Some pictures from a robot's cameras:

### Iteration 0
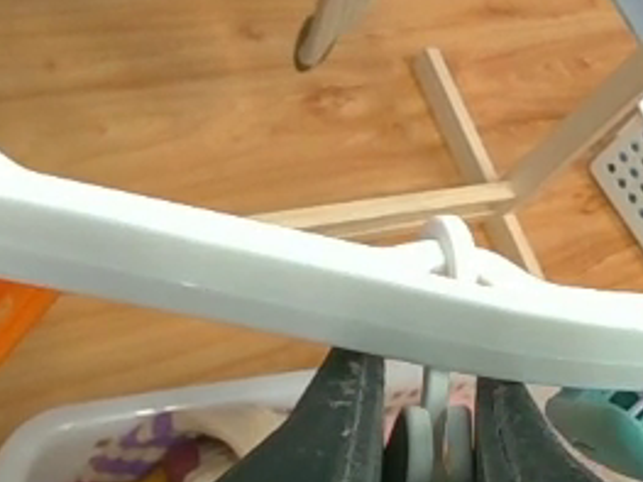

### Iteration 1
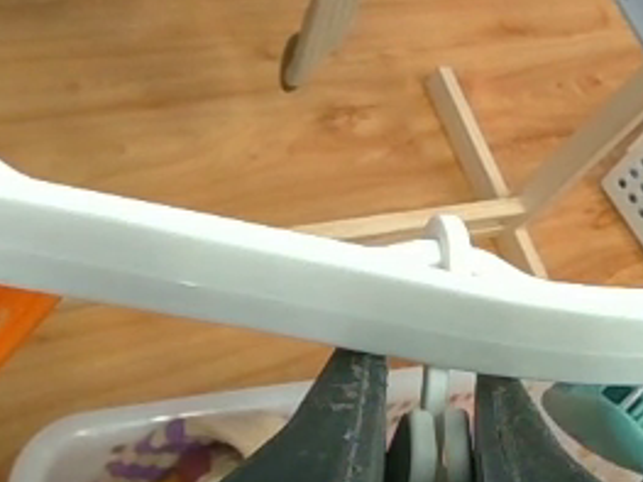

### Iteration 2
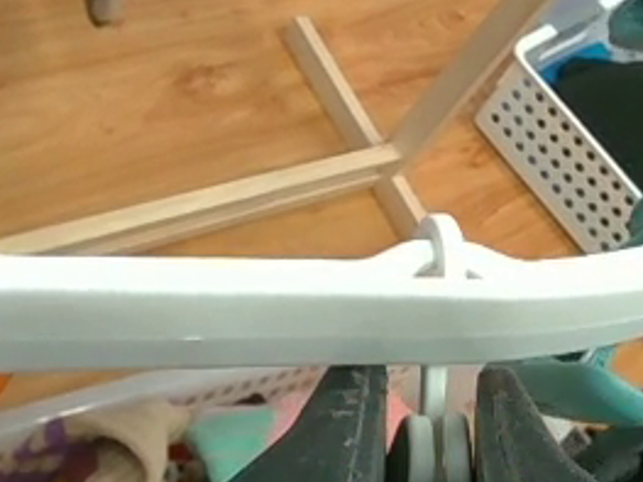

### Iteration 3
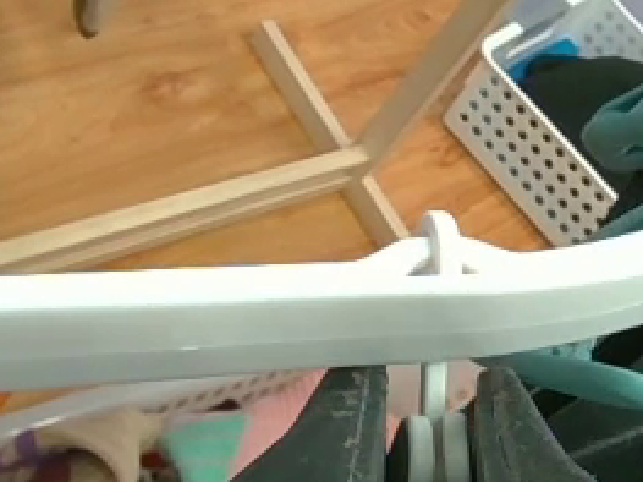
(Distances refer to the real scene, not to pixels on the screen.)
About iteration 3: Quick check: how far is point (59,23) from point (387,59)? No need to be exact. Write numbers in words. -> Twenty-seven centimetres.
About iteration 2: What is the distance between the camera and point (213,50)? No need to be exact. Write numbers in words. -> Seventy-eight centimetres.
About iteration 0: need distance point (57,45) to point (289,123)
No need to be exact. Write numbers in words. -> Sixteen centimetres.
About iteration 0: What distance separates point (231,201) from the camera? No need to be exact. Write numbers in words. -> Sixty-nine centimetres.
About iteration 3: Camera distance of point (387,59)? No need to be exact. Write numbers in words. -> Eighty-eight centimetres.
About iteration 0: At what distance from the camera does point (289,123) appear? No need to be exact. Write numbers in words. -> Seventy-four centimetres.
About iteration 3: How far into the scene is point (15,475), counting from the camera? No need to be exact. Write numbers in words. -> Forty-seven centimetres.
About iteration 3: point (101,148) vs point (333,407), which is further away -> Point (101,148).
